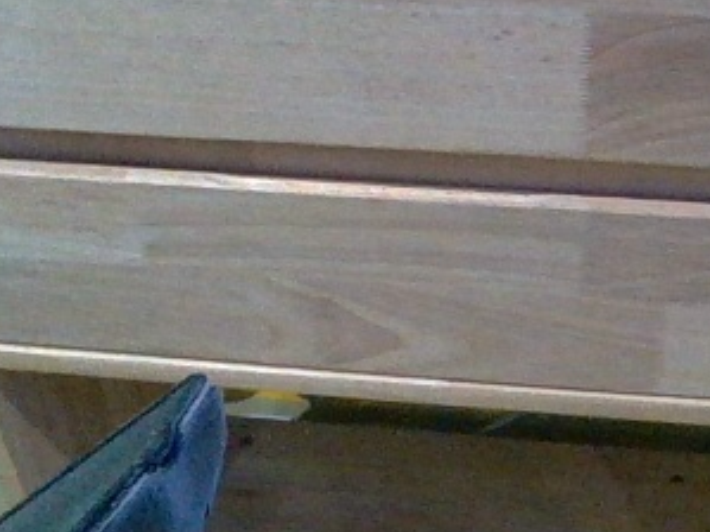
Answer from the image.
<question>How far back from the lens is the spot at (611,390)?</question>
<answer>Roughly 550 mm from the viewpoint.</answer>
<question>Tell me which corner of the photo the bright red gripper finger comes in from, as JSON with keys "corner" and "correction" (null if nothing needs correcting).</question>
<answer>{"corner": "bottom left", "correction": "The gripper finger is blue-green, not bright red."}</answer>
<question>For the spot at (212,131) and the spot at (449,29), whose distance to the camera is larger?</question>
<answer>The spot at (212,131).</answer>
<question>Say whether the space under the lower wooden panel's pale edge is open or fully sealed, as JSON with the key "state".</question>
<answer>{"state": "open"}</answer>
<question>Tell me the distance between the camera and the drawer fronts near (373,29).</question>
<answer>Somewhere near 455 mm.</answer>
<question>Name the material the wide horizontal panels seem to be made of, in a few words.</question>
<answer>Wood, joined from several pieces</answer>
